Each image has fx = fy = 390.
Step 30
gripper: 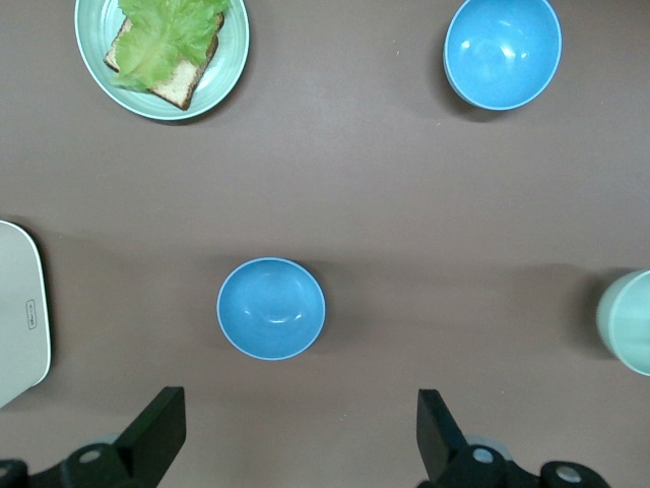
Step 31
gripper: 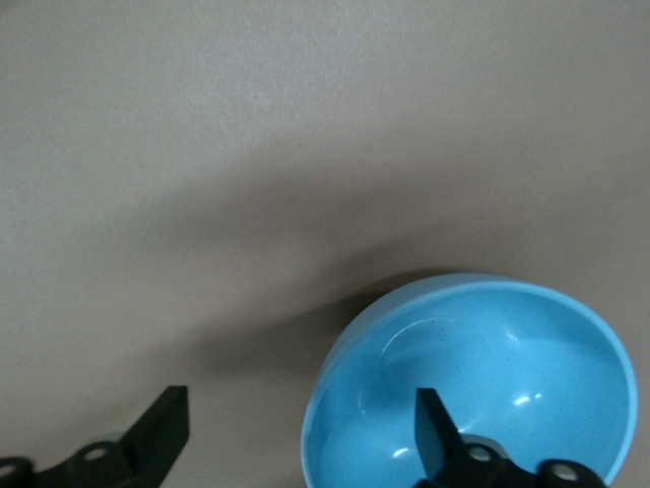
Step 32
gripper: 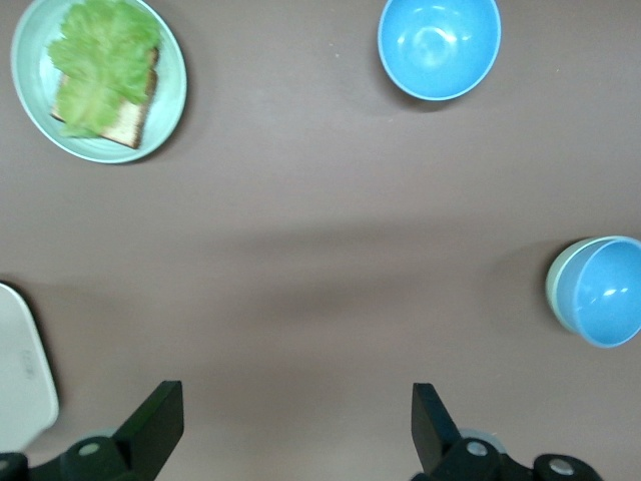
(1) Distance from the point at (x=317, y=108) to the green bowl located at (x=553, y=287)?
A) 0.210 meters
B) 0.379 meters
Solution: B
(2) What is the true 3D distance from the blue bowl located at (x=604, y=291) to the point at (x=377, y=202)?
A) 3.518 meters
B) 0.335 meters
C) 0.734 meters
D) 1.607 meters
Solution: B
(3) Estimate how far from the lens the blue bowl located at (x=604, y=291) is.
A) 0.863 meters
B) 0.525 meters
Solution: B
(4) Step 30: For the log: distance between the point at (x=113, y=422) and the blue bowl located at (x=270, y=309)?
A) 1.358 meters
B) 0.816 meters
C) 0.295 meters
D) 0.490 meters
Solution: C
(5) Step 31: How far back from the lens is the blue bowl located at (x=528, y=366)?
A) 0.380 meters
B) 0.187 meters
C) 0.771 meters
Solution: B
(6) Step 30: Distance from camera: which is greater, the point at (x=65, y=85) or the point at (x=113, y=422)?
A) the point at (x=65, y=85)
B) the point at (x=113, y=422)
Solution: B
